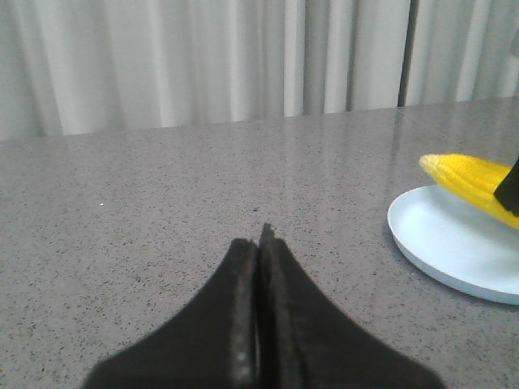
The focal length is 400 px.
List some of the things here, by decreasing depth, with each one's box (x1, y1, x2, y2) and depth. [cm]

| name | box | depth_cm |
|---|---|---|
| white curtain | [0, 0, 519, 140] | 66.8 |
| light blue plate | [388, 186, 519, 305] | 39.0 |

